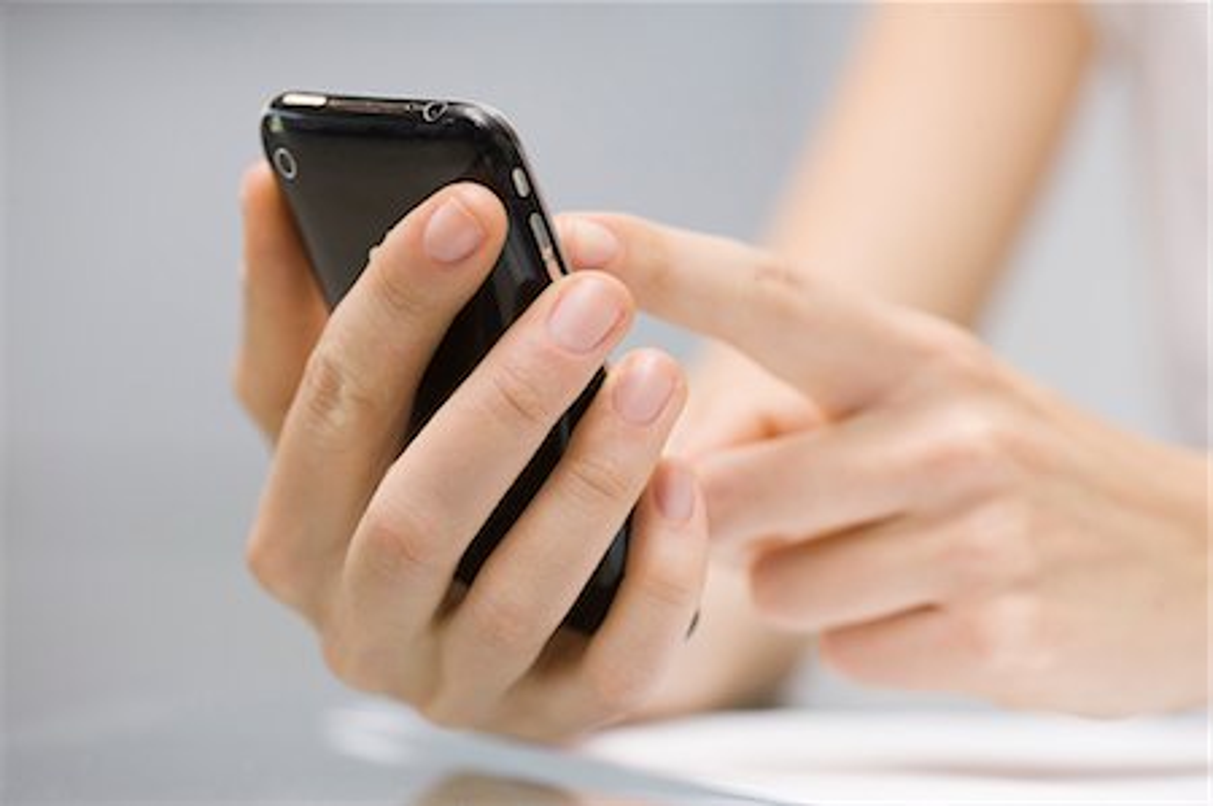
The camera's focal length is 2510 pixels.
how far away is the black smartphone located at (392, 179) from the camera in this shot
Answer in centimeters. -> 49 cm.
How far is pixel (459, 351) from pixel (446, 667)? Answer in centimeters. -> 8 cm.
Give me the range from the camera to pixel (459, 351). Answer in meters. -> 0.49 m.
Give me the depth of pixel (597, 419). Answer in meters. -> 0.49 m.
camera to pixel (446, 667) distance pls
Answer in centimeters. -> 54 cm.
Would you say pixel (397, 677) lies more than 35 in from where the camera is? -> No.
